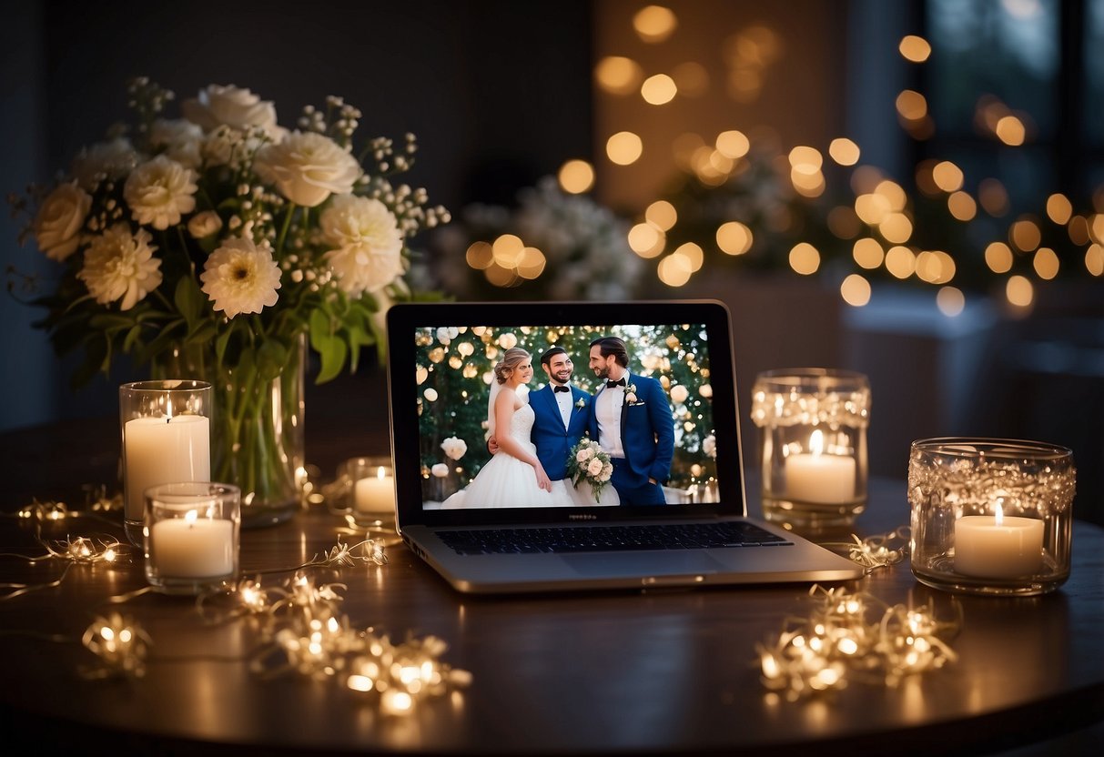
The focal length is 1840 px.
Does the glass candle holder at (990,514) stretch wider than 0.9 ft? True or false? False
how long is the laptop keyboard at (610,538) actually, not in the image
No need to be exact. Estimated 1 ft.
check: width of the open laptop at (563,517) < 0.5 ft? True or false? False
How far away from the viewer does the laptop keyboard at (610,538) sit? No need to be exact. It's about 5 ft away.
